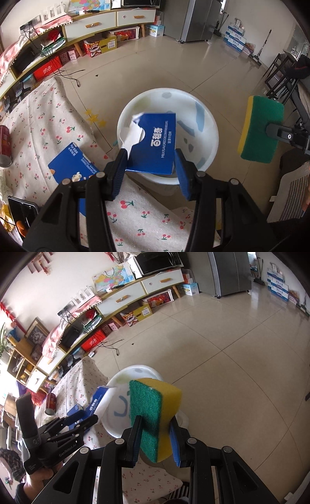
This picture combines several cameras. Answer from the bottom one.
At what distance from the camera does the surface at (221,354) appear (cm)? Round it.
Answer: The surface at (221,354) sits about 59 centimeters away.
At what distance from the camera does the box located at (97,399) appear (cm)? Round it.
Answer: The box located at (97,399) sits about 22 centimeters away.
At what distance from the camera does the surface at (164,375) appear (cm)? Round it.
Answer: The surface at (164,375) sits about 65 centimeters away.
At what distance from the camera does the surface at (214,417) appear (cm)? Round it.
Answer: The surface at (214,417) sits about 46 centimeters away.
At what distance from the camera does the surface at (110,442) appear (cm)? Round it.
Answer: The surface at (110,442) sits about 7 centimeters away.
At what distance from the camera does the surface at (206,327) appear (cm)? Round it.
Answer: The surface at (206,327) sits about 73 centimeters away.
